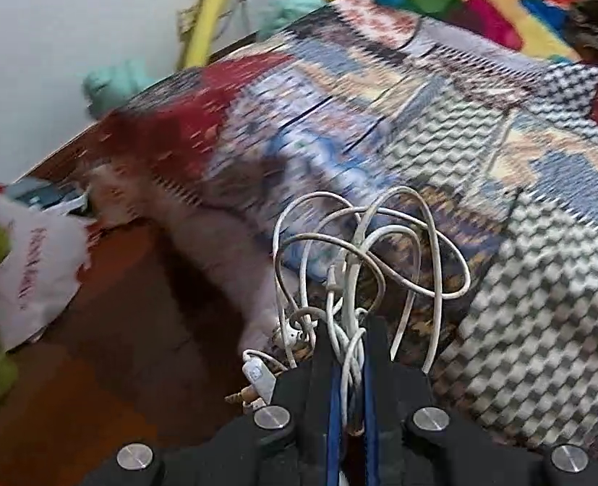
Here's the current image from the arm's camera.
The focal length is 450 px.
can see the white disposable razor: no
camera range to the bed located at (557, 215) (cm): 41.8
